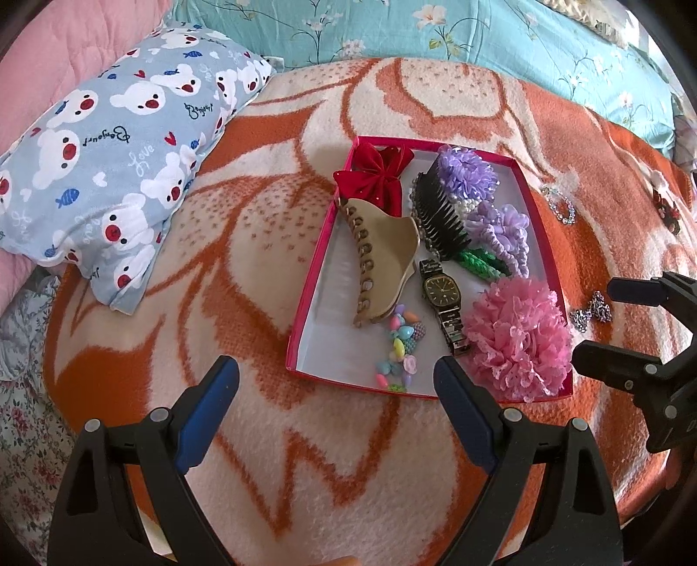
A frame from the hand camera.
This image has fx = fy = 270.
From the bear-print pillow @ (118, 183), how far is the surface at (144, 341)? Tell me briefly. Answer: About 17.5 centimetres.
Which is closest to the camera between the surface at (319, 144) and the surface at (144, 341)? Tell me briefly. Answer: The surface at (144, 341).
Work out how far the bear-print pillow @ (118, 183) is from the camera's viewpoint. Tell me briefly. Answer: 20.8 centimetres from the camera.
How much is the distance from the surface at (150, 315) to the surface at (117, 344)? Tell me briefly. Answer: Close to 5.7 centimetres.
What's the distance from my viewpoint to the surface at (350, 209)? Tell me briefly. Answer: 23.3 centimetres.
